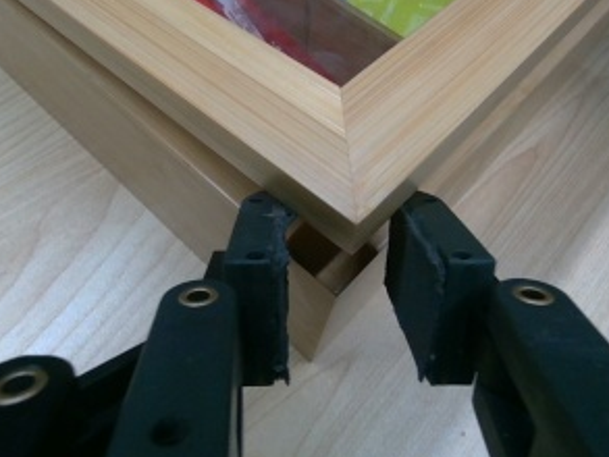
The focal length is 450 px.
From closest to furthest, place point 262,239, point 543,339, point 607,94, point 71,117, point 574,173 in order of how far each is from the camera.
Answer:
point 543,339 < point 262,239 < point 71,117 < point 574,173 < point 607,94

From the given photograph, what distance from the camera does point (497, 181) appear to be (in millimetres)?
214

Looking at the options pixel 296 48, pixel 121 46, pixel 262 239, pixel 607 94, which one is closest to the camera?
pixel 262 239

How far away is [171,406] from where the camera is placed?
0.054m

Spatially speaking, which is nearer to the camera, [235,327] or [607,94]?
[235,327]

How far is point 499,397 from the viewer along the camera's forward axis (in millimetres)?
73

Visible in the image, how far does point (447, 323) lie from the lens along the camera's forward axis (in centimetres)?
8.1

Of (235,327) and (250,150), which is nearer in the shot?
(235,327)

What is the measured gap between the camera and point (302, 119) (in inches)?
3.76

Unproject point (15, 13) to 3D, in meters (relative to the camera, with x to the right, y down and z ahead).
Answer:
(-0.096, -0.071, 0.150)

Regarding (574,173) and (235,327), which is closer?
(235,327)

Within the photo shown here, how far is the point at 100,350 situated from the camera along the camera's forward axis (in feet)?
0.544

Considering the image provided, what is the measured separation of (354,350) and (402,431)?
0.108ft

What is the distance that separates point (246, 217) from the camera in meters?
0.092

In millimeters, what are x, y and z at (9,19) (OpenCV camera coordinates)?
(-107, -75, 164)

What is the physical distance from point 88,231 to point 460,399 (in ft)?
0.531

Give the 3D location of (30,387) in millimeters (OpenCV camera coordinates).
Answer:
(-37, 21, 60)

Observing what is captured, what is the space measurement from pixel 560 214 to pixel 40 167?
9.33 inches

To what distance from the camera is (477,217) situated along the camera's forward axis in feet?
0.669

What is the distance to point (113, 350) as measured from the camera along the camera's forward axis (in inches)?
6.53

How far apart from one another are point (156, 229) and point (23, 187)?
6.3 centimetres

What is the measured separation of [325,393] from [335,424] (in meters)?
0.011

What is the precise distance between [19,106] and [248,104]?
175mm
